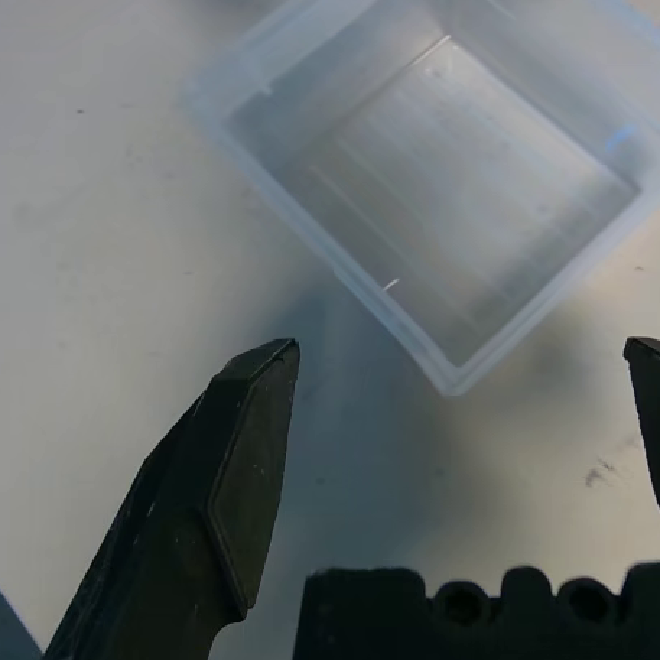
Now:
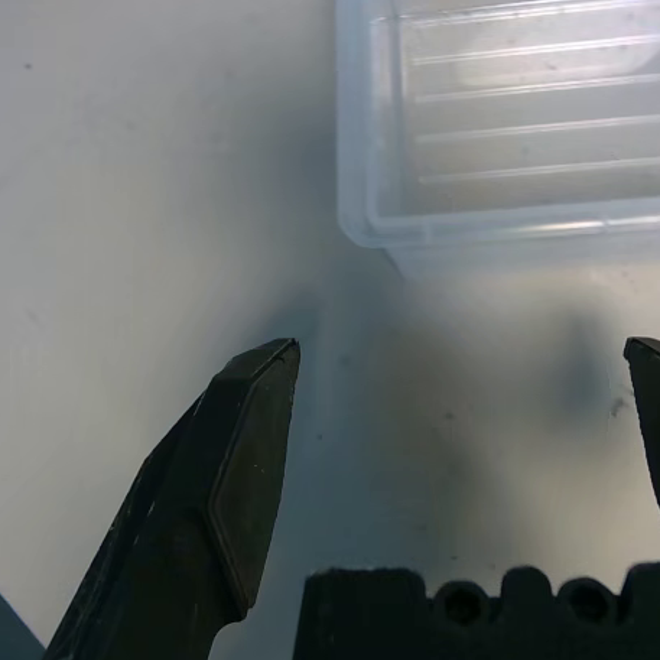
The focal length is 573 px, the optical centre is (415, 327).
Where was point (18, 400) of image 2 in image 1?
[29, 425]
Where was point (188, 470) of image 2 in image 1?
on the gripper
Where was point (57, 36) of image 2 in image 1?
[104, 72]
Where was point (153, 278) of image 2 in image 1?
[175, 317]
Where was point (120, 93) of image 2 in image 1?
[160, 133]
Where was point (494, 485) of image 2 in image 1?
[488, 556]
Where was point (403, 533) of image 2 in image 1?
hidden
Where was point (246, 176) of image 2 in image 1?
[274, 228]
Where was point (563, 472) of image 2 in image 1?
[555, 549]
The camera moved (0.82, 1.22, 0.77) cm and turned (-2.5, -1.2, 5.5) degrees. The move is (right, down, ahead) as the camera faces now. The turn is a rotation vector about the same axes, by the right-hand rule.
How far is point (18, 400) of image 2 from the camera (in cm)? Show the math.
In image 1: (29, 425)
Lens distortion: small
Corrected for the turn = (29, 425) rotated by (2.5, 1.2, -5.5) degrees = (59, 433)
Parallax in x = 59 - 18 = 41 px
Pixels from centre = 59 - 415 = -356 px
Depth = (focal length · move right - pixels from centre · move ahead) / parallax = (573 · 0.82 - (-356) · 0.77) / 41 = (469.86 - (-274.12)) / 41 = 743.98 / 41 = 18.1 cm
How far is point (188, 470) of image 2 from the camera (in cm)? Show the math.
In image 1: it moves with the camera, so can't triangulate
Estimated depth ≈ 8.3 cm
